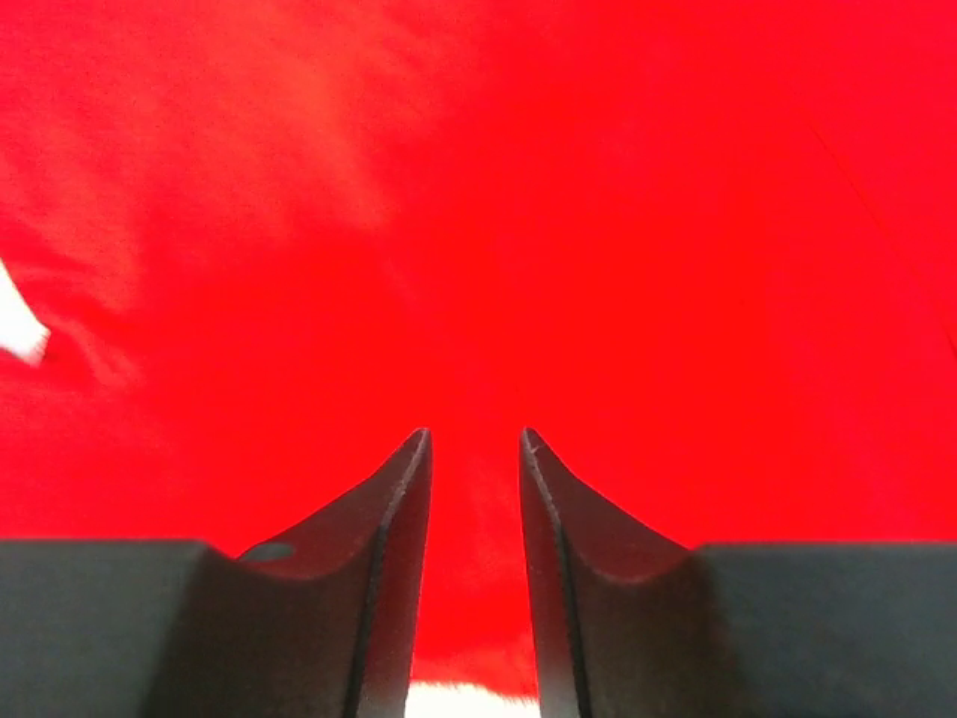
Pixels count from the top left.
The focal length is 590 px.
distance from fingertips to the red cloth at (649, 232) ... 92 mm
